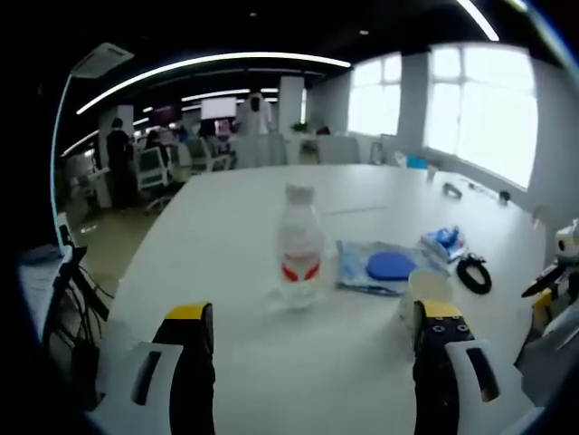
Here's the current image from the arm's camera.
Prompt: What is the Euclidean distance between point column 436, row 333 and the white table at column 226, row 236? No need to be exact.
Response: around 42 cm

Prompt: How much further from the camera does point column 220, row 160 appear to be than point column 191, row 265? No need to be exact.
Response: around 194 cm

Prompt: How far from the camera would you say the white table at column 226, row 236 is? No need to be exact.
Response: around 41 cm

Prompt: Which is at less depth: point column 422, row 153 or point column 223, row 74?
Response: point column 422, row 153

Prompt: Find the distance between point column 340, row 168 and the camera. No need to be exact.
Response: around 105 cm

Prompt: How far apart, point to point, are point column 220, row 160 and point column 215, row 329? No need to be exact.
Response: around 248 cm

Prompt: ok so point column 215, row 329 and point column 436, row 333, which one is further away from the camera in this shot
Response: point column 215, row 329

